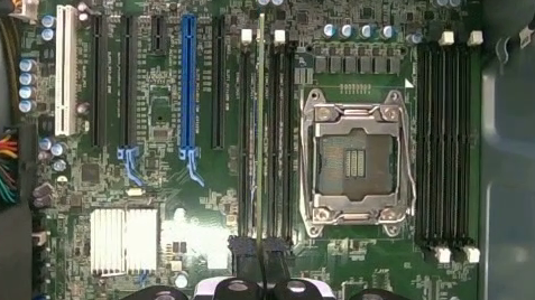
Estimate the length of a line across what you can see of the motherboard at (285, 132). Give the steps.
True span ≈ 30.3 cm
Endpoints: (42, 136), (478, 129)
Span in the image = √((478 - 42)² + (136 - 129)²) = 436 px
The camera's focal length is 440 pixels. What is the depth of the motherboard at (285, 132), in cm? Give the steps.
Depth = focal length · true span / span in the image = 440 · 30.3 / 436 = 30.6 cm
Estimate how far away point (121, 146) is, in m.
0.298
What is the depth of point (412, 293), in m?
0.310
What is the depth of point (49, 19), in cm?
29.5
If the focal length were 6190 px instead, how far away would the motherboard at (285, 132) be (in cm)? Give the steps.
Depth = focal length · true span / span in the image = 6190 · 30.3 / 436 = 430.2 cm
